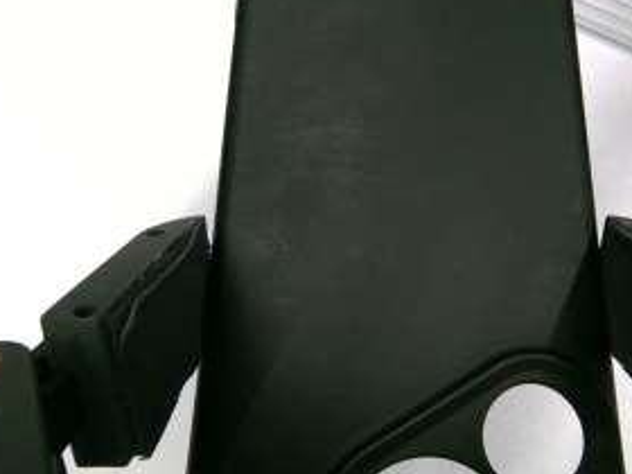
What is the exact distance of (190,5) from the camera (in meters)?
0.266

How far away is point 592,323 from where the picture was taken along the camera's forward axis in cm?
8.2

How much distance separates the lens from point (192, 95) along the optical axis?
0.247 metres

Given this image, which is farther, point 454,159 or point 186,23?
point 186,23

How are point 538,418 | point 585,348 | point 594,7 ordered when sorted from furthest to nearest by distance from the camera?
1. point 594,7
2. point 538,418
3. point 585,348

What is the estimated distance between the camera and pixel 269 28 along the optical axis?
10.2 cm

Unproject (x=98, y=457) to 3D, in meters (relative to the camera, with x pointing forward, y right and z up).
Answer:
(0.071, -0.030, -0.031)

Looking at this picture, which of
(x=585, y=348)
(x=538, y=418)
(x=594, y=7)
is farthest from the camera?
(x=594, y=7)

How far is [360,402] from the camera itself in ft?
0.267

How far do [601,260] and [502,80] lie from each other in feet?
0.131

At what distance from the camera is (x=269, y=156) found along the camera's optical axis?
0.094 m

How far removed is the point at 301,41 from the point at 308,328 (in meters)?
0.057

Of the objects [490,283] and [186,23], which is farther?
[186,23]

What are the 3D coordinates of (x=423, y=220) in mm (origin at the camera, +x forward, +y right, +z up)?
(88, 20, 3)

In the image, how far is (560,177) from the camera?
3.45 inches

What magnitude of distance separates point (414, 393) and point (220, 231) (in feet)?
0.148

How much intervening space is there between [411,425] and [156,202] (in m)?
0.178

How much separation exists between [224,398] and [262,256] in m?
0.025

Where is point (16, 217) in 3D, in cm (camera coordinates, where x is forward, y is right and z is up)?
(23.1, -13.0, 0.8)

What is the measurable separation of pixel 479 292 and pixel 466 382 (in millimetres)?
16

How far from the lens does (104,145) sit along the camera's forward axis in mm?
241

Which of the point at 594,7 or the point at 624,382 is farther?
the point at 594,7

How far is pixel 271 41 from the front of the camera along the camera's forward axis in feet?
0.330
